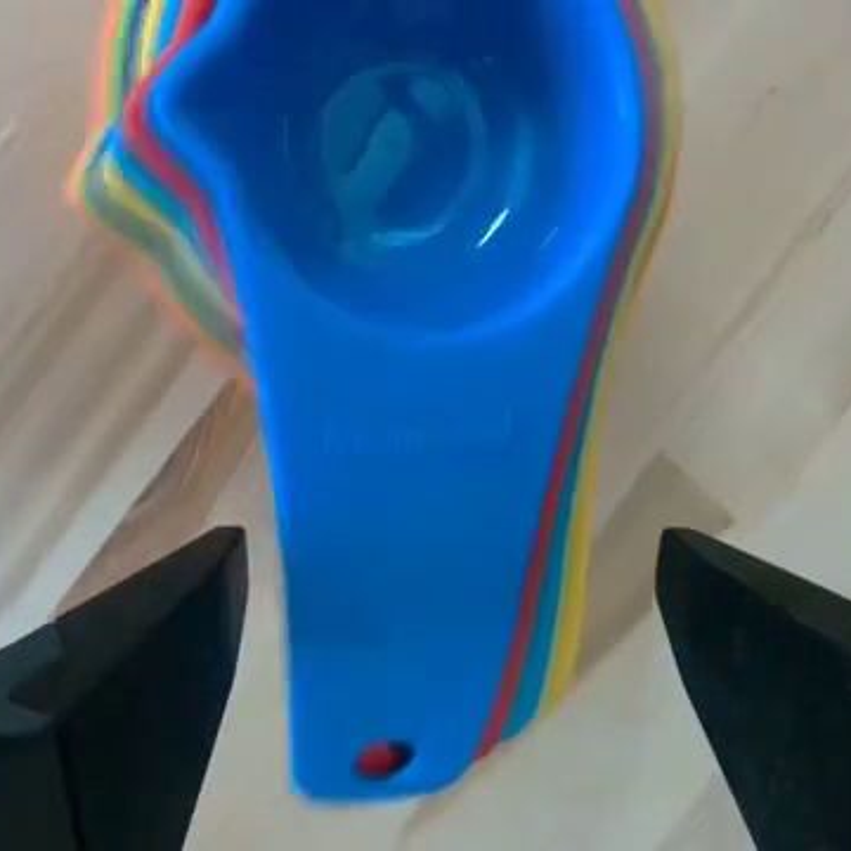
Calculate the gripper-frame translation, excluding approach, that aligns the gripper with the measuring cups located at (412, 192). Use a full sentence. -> Depth aside, aligning with the measuring cups located at (412, 192) needs a move of 7 millimeters left and 50 millimeters up.
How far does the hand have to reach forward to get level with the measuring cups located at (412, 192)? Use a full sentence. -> Looking down the gripper's axis, the fingertips are behind the measuring cups located at (412, 192) by 10 millimeters.
